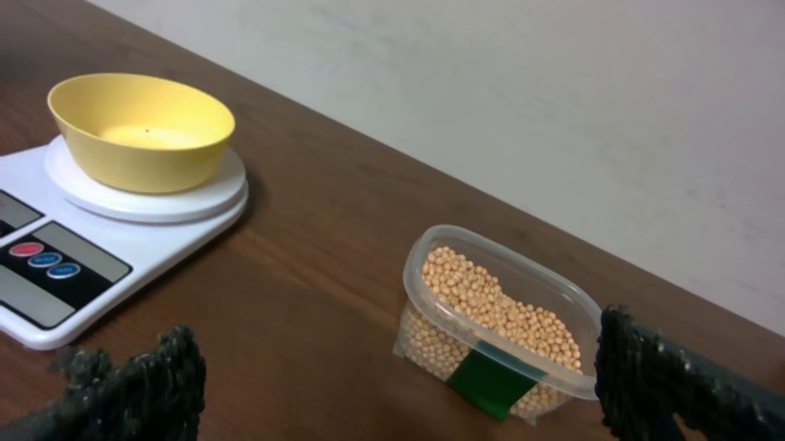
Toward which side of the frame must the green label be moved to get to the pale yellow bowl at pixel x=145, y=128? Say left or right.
left
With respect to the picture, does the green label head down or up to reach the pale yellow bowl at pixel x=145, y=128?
up
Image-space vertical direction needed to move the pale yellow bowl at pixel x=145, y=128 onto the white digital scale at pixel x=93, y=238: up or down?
down
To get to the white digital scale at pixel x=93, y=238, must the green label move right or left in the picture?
left
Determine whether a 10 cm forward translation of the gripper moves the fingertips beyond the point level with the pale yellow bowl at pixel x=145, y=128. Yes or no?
no
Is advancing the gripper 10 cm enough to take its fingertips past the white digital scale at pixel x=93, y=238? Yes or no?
no
